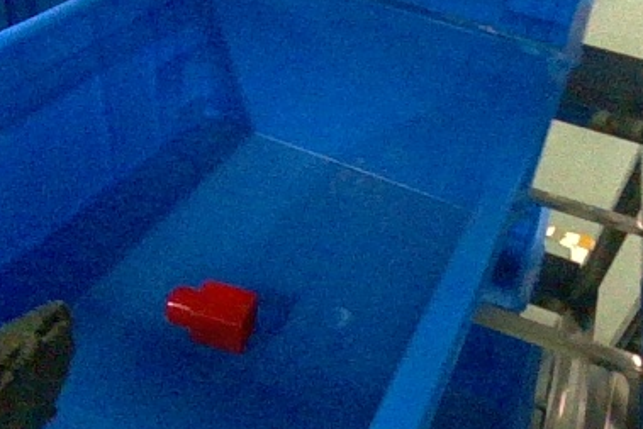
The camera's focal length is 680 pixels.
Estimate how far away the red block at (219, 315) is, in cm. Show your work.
Real size ≈ 6.2 cm
Edges: (166, 300), (256, 326)
Size in the image = √((256 − 166)² + (326 − 300)²) = 94 px
Depth = focal length × real size / size in the image = 680 × 6.2 / 94 = 44.9 cm
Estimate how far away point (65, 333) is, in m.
0.099
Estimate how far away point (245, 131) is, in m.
0.672
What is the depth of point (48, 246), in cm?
50.4
